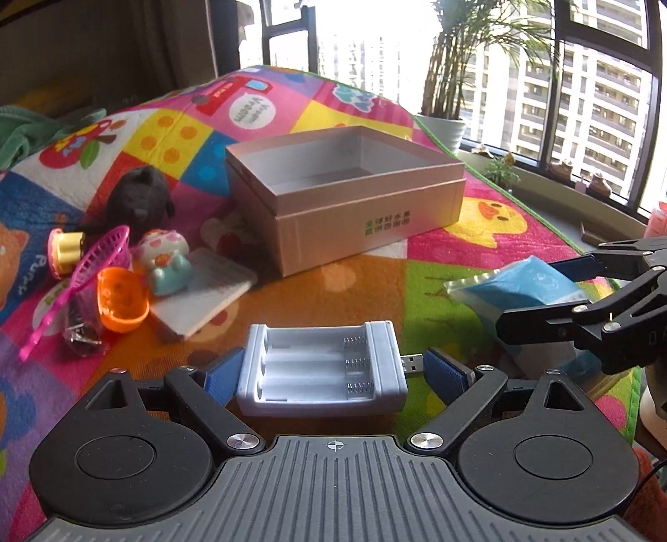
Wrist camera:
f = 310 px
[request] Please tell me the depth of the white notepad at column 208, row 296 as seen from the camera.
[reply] 22.0 cm.
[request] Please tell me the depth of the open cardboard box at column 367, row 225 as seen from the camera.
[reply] 25.5 cm.
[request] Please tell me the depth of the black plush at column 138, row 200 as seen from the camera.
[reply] 27.3 cm.
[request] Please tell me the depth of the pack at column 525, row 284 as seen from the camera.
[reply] 15.6 cm.
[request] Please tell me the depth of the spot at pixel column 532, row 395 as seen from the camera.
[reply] 7.1 cm.
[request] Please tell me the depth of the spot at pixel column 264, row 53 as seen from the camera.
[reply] 259.1 cm.
